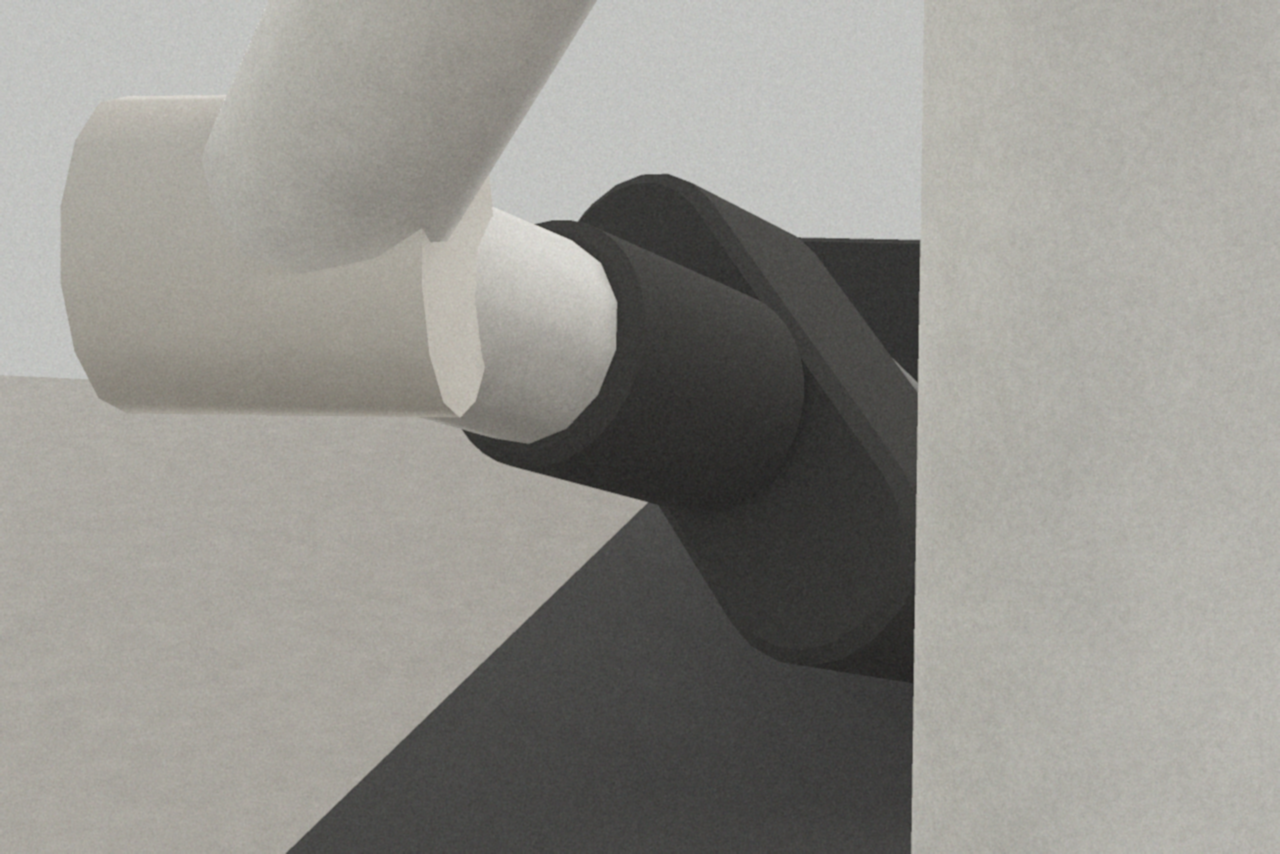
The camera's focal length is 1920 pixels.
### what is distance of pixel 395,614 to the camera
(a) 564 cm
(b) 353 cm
b

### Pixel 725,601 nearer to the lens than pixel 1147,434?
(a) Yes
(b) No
b

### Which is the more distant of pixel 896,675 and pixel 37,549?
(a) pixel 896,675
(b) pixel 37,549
b

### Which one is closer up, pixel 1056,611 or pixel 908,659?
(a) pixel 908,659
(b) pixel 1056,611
b

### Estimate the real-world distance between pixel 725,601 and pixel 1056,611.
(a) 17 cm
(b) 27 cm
b

